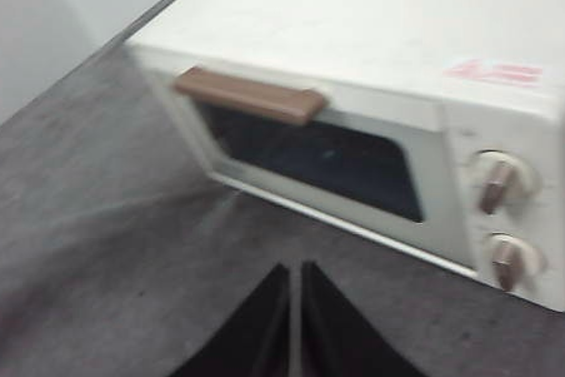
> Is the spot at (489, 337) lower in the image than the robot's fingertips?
yes
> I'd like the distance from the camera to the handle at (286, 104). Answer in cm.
37.1
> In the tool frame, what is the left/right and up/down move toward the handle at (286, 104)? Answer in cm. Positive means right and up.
-0.4, -3.7
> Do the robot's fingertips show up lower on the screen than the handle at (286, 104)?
yes
